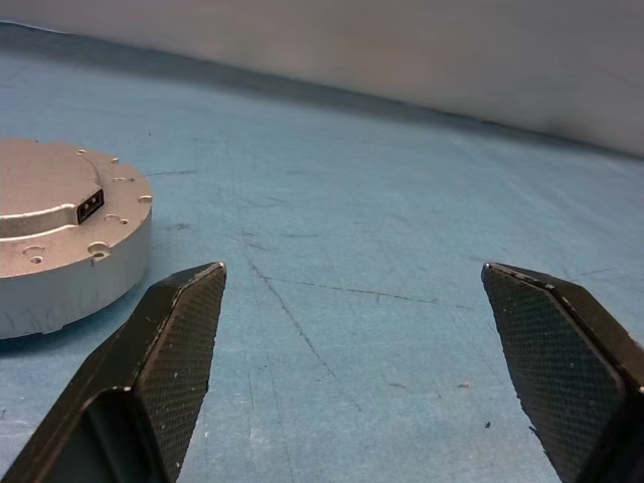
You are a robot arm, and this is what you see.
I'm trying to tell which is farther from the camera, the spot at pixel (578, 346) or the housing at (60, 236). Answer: The farther one is the housing at (60, 236).
